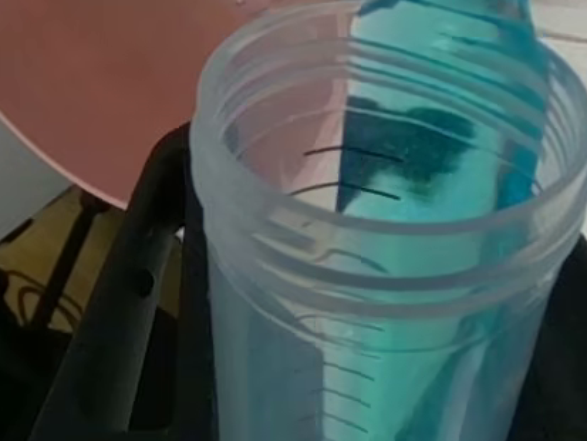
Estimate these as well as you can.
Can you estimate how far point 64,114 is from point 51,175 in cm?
approximately 48.9 centimetres
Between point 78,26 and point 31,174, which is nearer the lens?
point 78,26
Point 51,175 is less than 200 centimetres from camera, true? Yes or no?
yes
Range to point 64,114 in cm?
approximately 26.7 centimetres
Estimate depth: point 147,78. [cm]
approximately 27.4 centimetres
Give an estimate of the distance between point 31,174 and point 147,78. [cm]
approximately 44.9 centimetres
